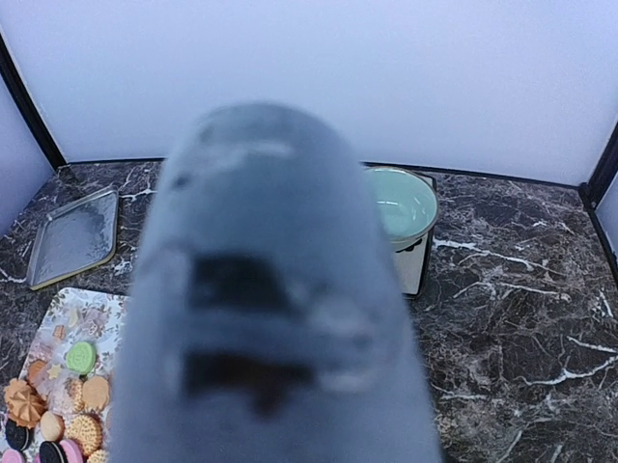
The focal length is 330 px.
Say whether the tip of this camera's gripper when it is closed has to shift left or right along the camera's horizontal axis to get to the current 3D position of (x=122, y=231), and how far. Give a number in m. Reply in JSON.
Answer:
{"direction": "left", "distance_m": 0.283}

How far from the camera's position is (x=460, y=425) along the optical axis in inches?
9.90

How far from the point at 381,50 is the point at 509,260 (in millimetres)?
328

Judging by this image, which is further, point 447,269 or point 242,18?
point 242,18

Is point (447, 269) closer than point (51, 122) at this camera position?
Yes

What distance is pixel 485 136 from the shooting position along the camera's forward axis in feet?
1.49

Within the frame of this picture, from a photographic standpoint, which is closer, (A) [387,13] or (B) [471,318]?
(B) [471,318]

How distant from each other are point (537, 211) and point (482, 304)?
8.08 inches

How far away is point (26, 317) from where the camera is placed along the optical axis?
1.233 feet

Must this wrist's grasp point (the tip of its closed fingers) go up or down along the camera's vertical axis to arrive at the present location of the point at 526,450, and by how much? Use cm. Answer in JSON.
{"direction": "down", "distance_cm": 15.9}

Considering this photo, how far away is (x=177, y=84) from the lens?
496 mm

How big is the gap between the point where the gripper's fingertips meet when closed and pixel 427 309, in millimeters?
286

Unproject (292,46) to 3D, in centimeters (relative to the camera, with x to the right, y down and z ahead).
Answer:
(-1.2, -26.4, 42.1)

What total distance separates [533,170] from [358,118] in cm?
32.4

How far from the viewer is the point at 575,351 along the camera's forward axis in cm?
27.1

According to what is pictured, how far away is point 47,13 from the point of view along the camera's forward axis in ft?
1.30

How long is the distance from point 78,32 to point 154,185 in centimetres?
33.5

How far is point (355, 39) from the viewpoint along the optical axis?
395 millimetres

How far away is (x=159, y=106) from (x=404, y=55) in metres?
0.42

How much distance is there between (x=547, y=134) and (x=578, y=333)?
316mm

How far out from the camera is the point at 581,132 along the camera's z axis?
39.1 centimetres

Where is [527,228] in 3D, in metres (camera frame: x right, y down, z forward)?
(0.324, -0.006, 0.396)

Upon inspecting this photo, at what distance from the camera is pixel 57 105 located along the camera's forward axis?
1.857ft

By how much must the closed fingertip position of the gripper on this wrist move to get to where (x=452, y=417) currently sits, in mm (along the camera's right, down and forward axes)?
(145, 125, 166)

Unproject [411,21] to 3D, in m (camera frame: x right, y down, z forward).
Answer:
(0.147, -0.277, 0.358)

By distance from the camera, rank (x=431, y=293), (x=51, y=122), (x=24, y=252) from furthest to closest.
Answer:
(x=51, y=122) → (x=24, y=252) → (x=431, y=293)

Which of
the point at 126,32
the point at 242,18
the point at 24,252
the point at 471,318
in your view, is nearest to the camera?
the point at 471,318
